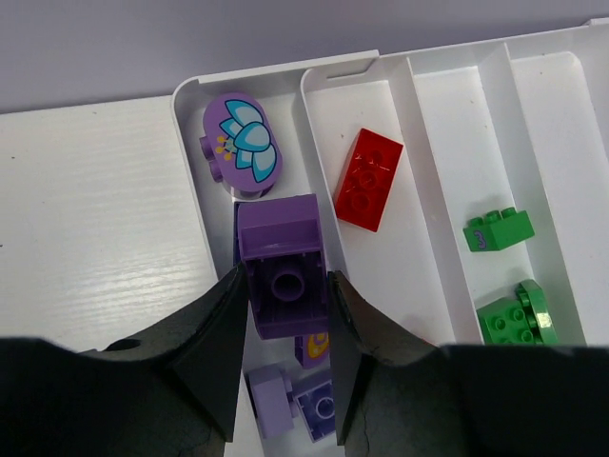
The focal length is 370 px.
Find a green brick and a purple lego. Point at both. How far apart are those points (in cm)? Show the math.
Green brick: at (498, 230), depth ~ 25.5 cm
Purple lego: at (280, 230), depth ~ 13.9 cm
Difference across the image ~ 14.3 cm
Depth difference = 25.5 - 13.9 = 11.6 cm
Total distance = sqrt(difference across the image**2 + depth difference**2) = sqrt(14.3**2 + 11.6**2) = 18.4 cm
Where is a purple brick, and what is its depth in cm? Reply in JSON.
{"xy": [314, 397], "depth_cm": 23.4}
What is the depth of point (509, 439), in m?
0.029
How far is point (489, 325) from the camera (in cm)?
26.1
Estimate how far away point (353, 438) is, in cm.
7.9
